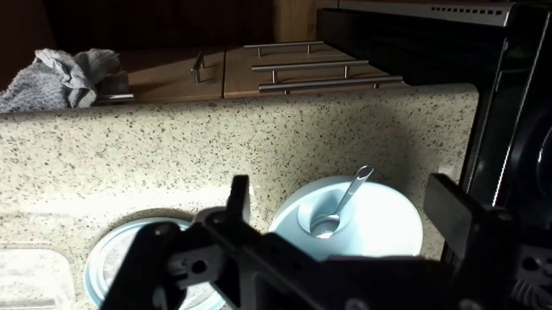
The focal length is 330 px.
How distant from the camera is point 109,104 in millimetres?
420

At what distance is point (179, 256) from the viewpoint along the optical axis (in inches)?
4.17

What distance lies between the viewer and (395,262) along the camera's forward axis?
95mm

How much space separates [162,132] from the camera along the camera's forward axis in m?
0.36

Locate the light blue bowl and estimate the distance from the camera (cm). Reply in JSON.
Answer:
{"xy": [387, 216], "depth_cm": 39.2}

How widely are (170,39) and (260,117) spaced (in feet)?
2.63

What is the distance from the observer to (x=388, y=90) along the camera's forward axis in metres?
0.39

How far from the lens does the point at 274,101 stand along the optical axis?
14.58 inches

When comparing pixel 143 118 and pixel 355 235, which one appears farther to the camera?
pixel 355 235

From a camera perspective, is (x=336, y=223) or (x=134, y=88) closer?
(x=336, y=223)

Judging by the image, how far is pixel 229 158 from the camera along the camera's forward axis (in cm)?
38.5

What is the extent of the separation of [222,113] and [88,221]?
21.1cm

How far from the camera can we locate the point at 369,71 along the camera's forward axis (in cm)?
56.7

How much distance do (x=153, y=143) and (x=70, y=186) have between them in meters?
0.11

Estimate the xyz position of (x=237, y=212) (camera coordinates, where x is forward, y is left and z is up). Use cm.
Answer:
(12.3, 1.4, -2.2)

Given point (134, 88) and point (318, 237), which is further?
point (134, 88)

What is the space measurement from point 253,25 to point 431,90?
2.586 ft

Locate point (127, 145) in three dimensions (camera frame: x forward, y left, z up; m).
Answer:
(0.361, 0.163, 0.011)
